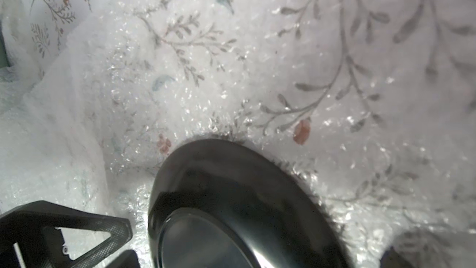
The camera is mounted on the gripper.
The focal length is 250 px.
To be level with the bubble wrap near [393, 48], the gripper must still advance 2.5 centimeters.
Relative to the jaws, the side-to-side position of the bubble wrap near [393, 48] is 4.5 centimeters right.
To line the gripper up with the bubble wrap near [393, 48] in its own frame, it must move 7.3 centimeters up.
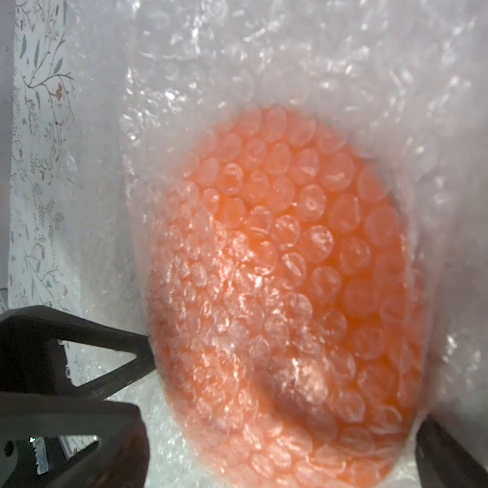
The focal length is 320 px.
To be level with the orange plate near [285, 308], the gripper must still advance 3.0 centimeters.
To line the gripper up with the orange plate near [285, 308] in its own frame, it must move 2.4 centimeters up.
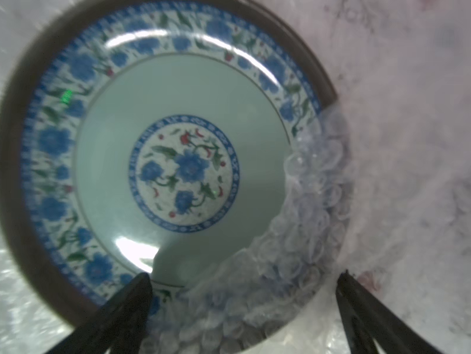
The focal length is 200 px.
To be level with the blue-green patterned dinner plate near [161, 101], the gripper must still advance 4.1 centimeters.
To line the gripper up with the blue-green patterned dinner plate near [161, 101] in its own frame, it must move 7.4 centimeters up.
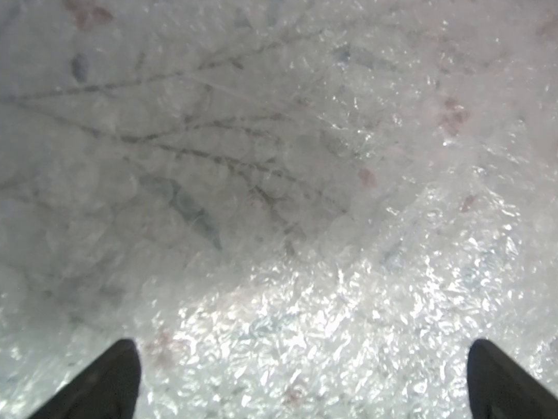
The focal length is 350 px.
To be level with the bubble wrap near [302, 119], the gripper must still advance 4.8 centimeters.
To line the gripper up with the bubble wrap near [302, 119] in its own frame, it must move 4.7 centimeters up.
